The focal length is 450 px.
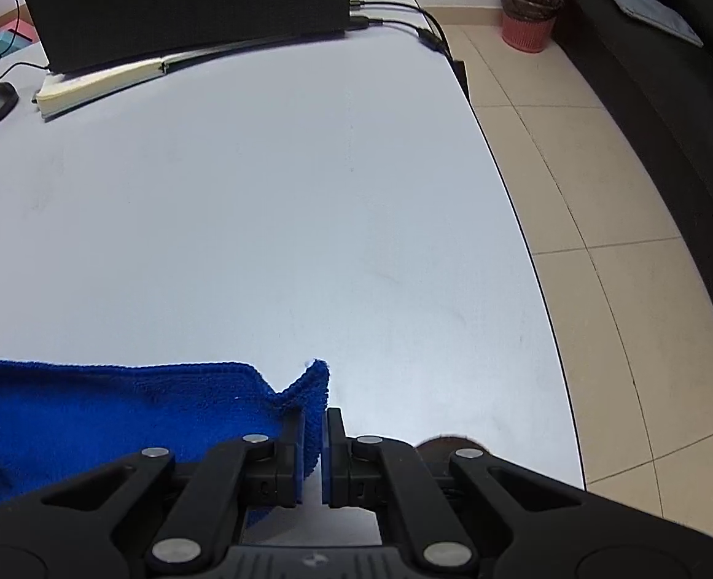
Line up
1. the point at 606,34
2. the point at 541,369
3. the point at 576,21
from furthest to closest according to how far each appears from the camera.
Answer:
the point at 576,21, the point at 606,34, the point at 541,369

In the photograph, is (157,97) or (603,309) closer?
(157,97)

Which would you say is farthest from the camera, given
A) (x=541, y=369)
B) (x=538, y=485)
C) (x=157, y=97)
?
(x=157, y=97)

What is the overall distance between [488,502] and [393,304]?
0.679 feet

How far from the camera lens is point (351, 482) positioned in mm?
91

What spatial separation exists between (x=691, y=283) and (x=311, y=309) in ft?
4.504

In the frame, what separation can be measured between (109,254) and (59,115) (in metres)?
0.231

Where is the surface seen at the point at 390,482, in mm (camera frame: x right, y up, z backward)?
(7, -35, -78)

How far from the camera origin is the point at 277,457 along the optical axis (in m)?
0.096

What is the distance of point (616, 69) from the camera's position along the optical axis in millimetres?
1298

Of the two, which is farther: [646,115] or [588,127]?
[588,127]

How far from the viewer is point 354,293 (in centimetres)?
27.9

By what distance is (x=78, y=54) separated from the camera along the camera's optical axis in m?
0.362

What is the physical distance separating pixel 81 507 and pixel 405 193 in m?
0.285

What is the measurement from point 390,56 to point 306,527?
0.395 meters

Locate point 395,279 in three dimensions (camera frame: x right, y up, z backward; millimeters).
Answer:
(24, 6, -282)

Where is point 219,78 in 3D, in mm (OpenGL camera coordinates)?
(-125, 203, -392)

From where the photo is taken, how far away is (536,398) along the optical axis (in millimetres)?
244

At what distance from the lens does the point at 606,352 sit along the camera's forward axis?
1.054m

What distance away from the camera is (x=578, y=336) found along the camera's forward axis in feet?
3.534

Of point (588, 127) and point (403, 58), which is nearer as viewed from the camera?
point (403, 58)

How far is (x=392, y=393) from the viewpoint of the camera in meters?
0.248

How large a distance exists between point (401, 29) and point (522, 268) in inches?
11.69
